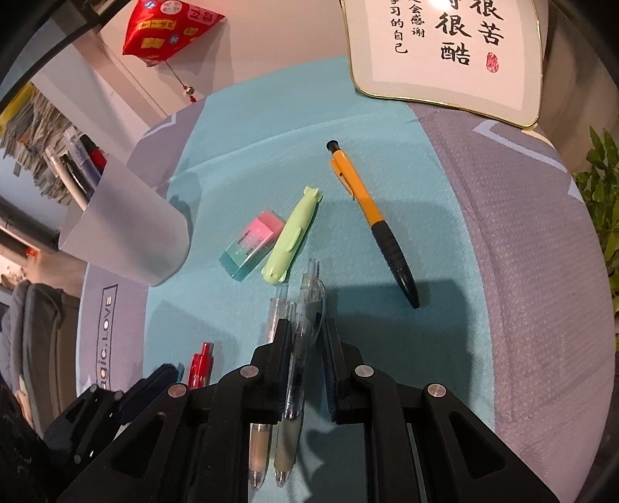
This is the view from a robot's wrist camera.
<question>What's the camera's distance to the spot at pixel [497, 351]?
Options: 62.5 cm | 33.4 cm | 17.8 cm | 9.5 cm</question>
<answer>9.5 cm</answer>
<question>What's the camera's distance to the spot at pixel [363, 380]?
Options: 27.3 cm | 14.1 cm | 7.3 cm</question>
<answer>7.3 cm</answer>
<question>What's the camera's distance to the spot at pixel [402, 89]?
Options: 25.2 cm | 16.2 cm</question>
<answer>16.2 cm</answer>
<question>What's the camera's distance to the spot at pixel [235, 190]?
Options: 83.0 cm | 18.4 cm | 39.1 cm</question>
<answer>18.4 cm</answer>
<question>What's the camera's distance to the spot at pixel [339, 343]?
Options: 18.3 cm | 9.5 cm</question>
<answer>9.5 cm</answer>
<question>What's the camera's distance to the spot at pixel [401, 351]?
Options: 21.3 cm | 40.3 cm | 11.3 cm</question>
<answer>11.3 cm</answer>
